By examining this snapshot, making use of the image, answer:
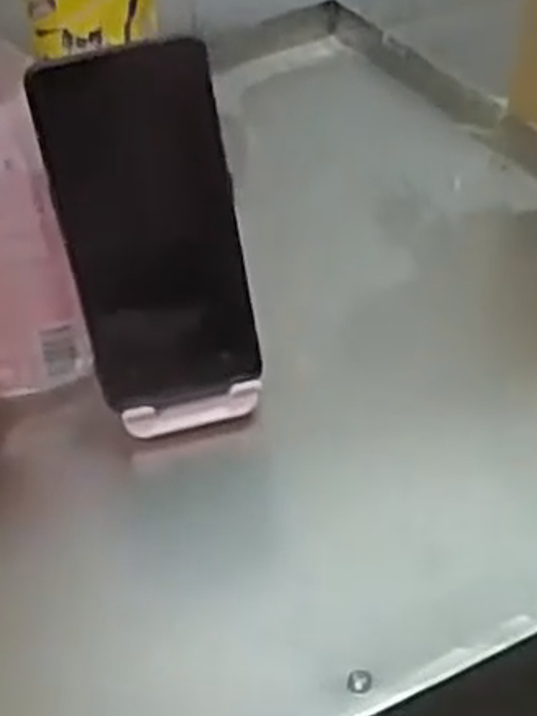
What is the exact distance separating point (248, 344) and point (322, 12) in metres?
0.40

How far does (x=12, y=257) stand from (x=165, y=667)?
0.667 ft

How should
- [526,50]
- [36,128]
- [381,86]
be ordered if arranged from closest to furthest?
[36,128] < [526,50] < [381,86]

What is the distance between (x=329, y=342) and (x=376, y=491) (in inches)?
3.17

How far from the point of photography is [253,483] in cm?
51.7

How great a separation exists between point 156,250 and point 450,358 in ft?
0.53

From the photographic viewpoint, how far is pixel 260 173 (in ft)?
2.14

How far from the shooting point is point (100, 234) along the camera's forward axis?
0.47 meters

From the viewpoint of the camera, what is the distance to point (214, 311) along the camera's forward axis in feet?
1.62

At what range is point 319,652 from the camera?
499 millimetres

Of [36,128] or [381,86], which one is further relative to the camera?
[381,86]

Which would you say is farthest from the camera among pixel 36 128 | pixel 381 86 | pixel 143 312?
pixel 381 86

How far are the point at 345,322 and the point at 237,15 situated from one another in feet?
1.09

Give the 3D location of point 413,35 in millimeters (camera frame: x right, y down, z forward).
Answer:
(115, -259, 869)

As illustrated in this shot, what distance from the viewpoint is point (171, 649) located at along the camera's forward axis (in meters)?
0.50

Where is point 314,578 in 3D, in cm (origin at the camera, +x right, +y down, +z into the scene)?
(2.2, 10.5, 50.9)

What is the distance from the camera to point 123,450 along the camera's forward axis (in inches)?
20.24

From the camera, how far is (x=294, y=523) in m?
0.51

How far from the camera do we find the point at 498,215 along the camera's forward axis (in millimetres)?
627

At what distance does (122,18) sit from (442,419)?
25.2 centimetres

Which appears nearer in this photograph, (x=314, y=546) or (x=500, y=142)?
(x=314, y=546)

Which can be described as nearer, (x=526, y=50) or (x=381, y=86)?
(x=526, y=50)

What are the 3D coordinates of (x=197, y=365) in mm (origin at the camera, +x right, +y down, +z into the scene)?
(-33, 4, 501)
